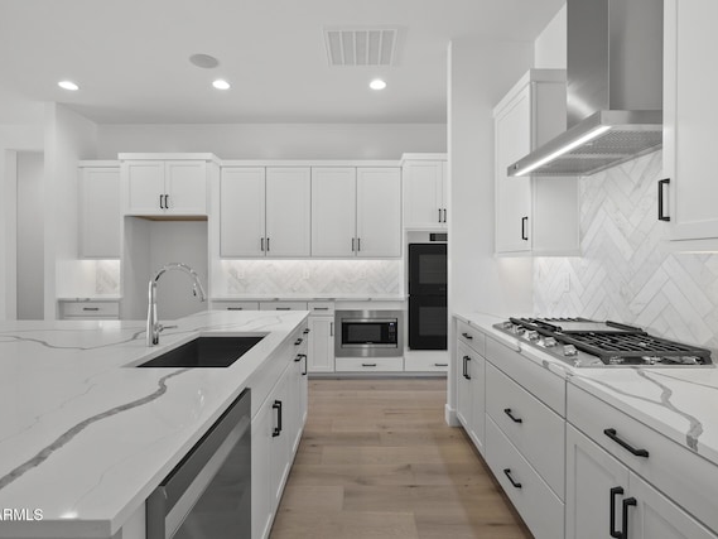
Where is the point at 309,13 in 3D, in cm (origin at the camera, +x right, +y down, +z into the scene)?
(-34, -178, 307)

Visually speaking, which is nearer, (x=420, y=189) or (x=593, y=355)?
(x=593, y=355)

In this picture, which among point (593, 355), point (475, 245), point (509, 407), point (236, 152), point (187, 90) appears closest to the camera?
point (593, 355)

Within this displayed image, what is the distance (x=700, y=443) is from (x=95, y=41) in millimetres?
4337

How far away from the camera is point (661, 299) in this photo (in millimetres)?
2006

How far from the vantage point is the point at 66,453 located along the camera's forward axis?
0.77m

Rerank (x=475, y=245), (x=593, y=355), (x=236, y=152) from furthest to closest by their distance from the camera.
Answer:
(x=236, y=152) > (x=475, y=245) > (x=593, y=355)

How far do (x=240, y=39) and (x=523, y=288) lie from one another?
293 cm

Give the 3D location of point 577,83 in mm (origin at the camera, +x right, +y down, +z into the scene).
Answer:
(1098, -934, 2229)

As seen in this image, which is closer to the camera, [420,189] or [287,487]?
[287,487]

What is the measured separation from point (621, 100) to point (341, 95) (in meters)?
3.14

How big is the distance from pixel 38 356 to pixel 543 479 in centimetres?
198

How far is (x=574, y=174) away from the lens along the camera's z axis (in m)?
2.74

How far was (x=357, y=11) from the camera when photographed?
306 cm

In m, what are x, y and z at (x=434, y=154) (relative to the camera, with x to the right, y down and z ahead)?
(0.83, -1.26, 4.86)

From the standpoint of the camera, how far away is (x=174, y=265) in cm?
184

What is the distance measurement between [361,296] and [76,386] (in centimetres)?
397

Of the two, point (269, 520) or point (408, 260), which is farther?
point (408, 260)

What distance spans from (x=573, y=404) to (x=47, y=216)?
5.30 meters

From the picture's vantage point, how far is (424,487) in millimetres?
2492

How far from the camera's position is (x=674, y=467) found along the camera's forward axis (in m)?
1.01

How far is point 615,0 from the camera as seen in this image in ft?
6.22

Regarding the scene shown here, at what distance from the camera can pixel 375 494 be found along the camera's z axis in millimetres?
2420
